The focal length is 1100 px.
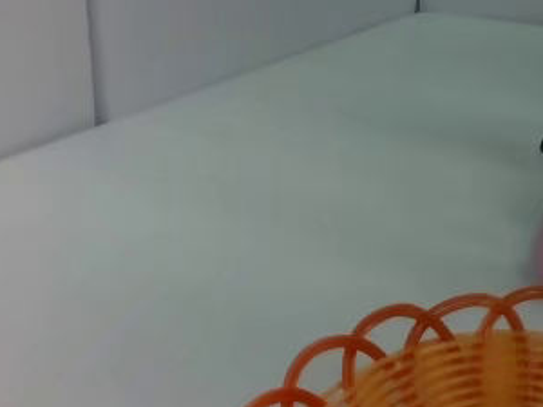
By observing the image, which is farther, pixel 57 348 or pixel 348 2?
pixel 348 2

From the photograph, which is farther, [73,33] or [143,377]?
[73,33]

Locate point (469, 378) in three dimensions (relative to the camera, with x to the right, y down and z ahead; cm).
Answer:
(5.9, 5.3, 32.5)

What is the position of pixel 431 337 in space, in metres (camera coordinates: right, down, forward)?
(0.056, 0.047, 0.380)

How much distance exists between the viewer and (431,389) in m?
0.319

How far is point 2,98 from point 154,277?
156mm

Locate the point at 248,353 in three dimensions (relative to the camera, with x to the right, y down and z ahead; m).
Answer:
(-0.008, 0.052, 0.383)

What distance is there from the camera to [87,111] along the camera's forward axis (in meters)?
0.592

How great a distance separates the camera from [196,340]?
0.392 metres

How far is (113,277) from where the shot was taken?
43.9 cm

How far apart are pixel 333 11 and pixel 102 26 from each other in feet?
0.703

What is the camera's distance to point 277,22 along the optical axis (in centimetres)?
70.3

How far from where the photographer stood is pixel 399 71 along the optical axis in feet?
2.311

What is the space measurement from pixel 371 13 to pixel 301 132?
225mm

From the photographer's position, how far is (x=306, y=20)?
0.728 metres

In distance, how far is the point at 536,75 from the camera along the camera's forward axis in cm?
69.5

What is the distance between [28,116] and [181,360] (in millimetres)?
224

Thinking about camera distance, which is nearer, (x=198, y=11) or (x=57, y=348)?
(x=57, y=348)

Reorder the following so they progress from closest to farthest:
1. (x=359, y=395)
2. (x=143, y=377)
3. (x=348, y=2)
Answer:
(x=359, y=395)
(x=143, y=377)
(x=348, y=2)

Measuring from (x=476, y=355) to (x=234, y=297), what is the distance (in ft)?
0.398

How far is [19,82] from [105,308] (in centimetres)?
17.6

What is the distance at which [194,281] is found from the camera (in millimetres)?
436

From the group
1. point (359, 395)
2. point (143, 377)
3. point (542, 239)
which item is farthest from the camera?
point (542, 239)
